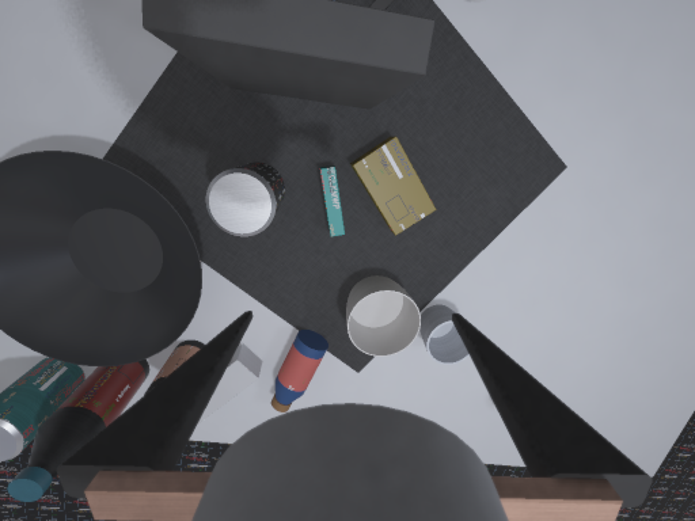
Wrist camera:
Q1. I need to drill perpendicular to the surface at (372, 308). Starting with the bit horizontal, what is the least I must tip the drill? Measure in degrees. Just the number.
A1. 90

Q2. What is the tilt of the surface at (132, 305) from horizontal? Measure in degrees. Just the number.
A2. 40

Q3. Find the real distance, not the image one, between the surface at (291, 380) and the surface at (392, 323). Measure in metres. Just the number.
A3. 0.168

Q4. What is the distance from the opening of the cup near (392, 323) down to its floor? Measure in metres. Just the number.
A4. 0.064

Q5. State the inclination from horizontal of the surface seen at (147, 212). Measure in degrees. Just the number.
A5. 41

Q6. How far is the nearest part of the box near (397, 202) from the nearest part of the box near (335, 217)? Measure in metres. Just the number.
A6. 0.020

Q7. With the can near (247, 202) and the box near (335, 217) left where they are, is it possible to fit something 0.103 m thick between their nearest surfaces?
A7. No.

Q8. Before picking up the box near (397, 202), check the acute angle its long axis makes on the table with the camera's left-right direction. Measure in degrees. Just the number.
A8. 58

